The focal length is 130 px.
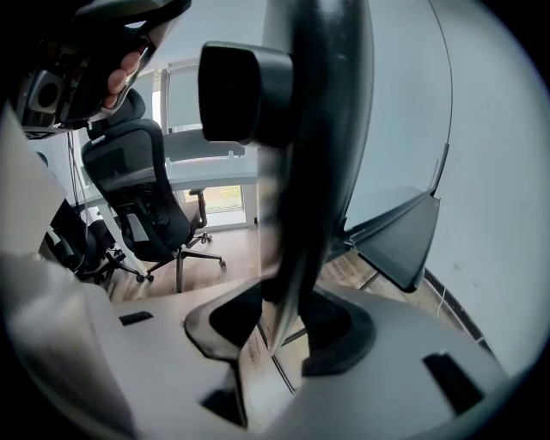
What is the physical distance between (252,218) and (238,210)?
25.1cm

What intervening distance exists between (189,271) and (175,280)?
0.427ft

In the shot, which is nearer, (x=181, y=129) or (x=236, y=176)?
(x=236, y=176)

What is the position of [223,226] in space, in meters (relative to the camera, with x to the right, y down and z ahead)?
(-0.601, 0.096, 1.345)

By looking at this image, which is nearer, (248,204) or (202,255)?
(202,255)

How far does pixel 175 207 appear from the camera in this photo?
55.5cm

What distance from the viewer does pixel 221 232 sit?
1.311 m

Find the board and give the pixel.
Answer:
[395, 236]

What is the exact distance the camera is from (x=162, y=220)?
54.4 centimetres

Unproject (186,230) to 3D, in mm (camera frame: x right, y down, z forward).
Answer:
(-490, 70, 604)

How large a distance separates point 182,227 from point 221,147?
720mm

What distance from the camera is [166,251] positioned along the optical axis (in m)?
0.542

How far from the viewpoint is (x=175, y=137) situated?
2.578 ft

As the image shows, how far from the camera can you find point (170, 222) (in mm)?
567

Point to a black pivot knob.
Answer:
[234, 92]

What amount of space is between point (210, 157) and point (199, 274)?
0.952m

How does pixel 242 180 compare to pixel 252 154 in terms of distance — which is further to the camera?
pixel 252 154

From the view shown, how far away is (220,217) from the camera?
143.8 centimetres

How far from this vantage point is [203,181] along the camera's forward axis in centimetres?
57.3
